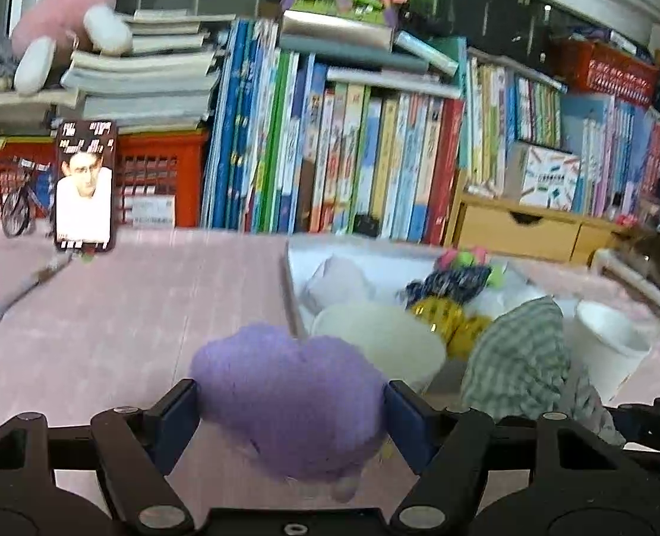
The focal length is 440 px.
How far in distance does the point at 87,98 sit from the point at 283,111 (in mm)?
261

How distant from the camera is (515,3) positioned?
0.777 m

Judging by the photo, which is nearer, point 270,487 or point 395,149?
point 270,487

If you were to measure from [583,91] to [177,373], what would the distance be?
79.6 centimetres

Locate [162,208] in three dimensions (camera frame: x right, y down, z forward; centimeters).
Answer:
(-21.8, -7.9, 54.9)

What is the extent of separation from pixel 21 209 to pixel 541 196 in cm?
77.7

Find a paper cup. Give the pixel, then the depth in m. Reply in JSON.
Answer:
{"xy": [381, 340], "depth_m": 0.258}

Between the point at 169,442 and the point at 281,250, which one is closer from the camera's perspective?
the point at 169,442

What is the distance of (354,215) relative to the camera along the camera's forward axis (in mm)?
669

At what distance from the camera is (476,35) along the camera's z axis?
0.809 m

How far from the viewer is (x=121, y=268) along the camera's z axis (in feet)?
1.480

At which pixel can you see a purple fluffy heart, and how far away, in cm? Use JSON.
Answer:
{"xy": [291, 400], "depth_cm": 13.0}

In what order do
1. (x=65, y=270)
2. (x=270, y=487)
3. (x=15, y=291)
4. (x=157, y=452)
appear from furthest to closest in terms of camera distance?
(x=65, y=270) → (x=15, y=291) → (x=270, y=487) → (x=157, y=452)

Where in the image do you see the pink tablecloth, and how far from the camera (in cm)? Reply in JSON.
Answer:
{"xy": [90, 323], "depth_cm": 34.3}

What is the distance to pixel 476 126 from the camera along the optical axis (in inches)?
26.11

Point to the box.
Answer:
(291, 293)

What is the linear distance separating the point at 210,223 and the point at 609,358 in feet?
1.669

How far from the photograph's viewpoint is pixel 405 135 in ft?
2.069

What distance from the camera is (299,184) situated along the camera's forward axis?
0.623 meters

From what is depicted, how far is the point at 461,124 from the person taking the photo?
23.53 inches

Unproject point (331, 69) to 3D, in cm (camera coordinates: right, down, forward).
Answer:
(0.5, -27.0, 56.0)
